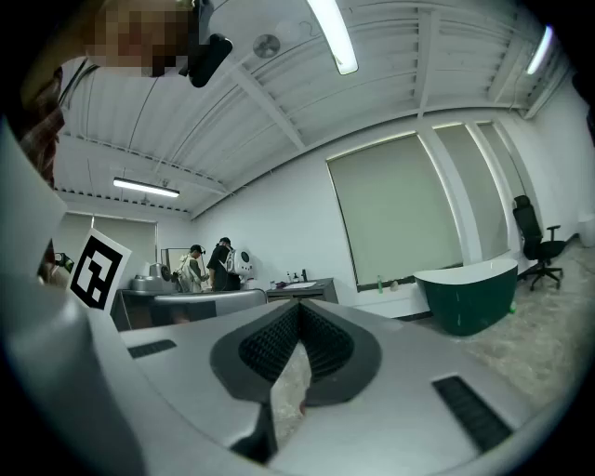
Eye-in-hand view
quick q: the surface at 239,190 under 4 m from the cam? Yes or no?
Yes
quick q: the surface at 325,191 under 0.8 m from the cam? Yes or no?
No
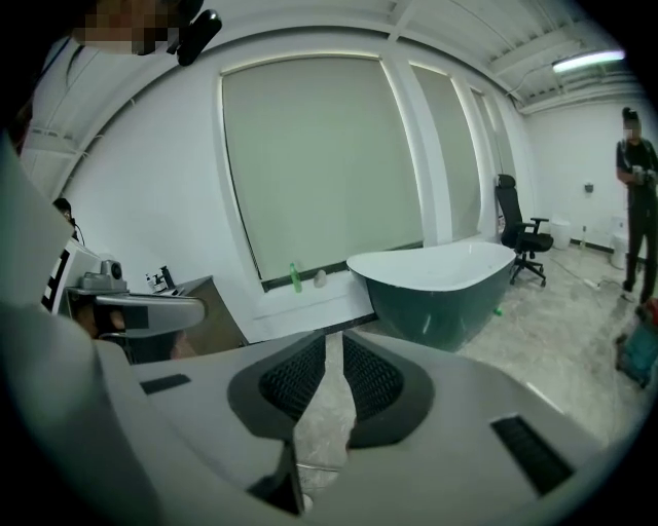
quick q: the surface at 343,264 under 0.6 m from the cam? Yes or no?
No
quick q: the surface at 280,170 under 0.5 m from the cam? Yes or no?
No
